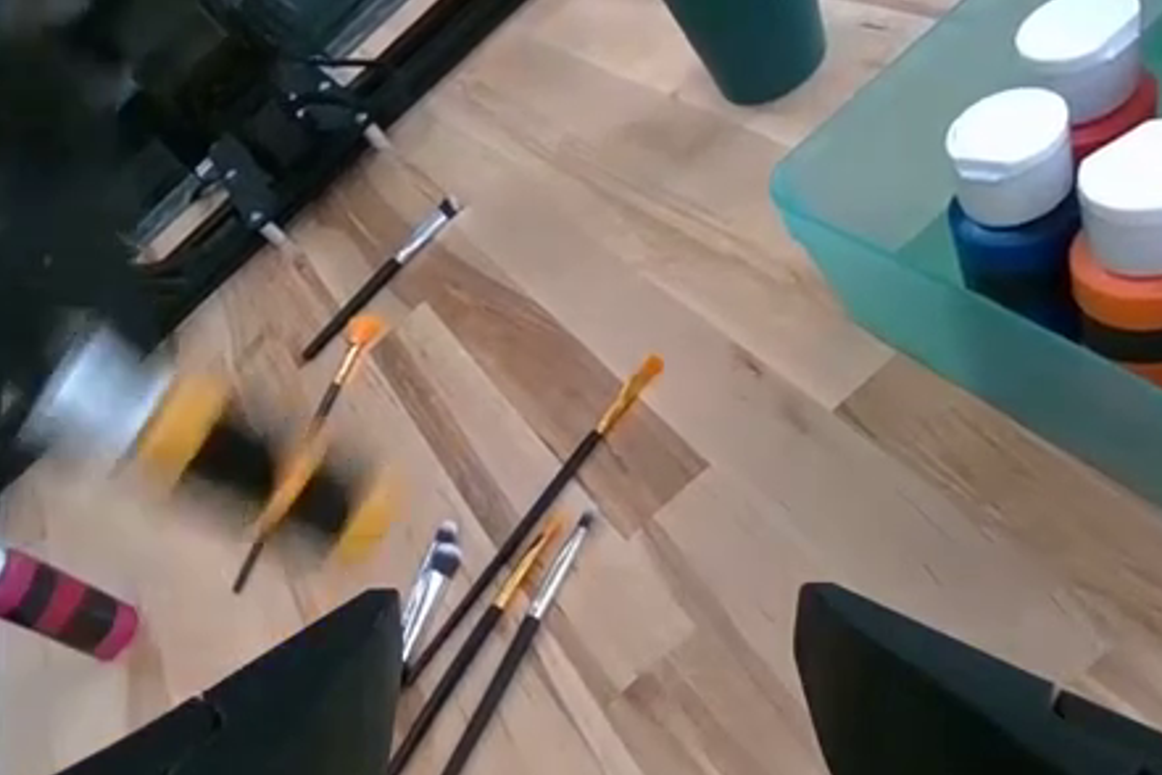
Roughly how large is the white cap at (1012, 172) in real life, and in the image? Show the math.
Actual size ≈ 3.2 cm
Opposite edges: (1001, 93), (1020, 223)
Size in pixels = sqrt((1020 - 1001)^2 + (223 - 93)^2) = 131 px
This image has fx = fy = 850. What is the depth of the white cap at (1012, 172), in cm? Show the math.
Distance = focal length * actual size / size in pixels = 850 * 3.2 / 131 = 20.8 cm
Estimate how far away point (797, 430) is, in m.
0.313
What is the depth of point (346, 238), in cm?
59.0
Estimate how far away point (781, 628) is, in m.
0.275
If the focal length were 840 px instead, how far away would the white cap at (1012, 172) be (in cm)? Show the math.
Distance = focal length * actual size / size in pixels = 840 * 3.2 / 131 = 20.5 cm
